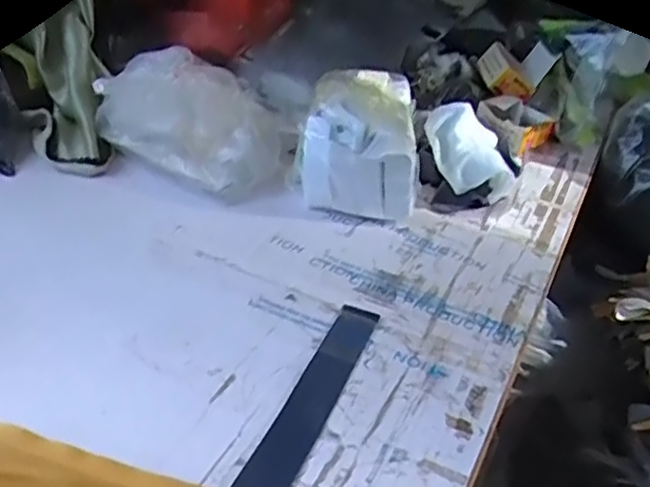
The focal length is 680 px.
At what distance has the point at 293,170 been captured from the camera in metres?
0.813

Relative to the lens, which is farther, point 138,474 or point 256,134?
point 256,134

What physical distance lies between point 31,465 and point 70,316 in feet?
0.659

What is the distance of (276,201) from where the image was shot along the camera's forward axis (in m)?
0.793

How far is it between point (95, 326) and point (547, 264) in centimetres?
47.4

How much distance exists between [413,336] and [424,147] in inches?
12.81

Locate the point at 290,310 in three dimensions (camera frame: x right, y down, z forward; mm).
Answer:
(-33, 65, 662)

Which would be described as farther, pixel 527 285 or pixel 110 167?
pixel 110 167

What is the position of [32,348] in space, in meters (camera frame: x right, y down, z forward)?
(-0.265, 0.095, 0.613)

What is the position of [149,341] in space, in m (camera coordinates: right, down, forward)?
(-0.160, 0.089, 0.616)

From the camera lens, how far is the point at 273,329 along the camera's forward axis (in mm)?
641

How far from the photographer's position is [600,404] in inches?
34.31

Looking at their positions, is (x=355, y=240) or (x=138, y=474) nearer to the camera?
(x=138, y=474)

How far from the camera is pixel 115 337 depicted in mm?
615

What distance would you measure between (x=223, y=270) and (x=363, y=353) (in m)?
0.180

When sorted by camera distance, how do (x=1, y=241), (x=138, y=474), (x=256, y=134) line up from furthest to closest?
(x=256, y=134)
(x=1, y=241)
(x=138, y=474)

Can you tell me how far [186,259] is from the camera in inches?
27.69

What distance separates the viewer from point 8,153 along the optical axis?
2.685 feet

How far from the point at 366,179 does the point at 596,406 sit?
1.408 feet

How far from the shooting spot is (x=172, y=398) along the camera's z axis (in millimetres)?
569

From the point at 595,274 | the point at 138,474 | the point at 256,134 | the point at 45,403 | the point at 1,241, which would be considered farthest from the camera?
the point at 595,274

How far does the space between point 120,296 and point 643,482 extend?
0.622 meters

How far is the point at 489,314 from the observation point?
26.57 inches
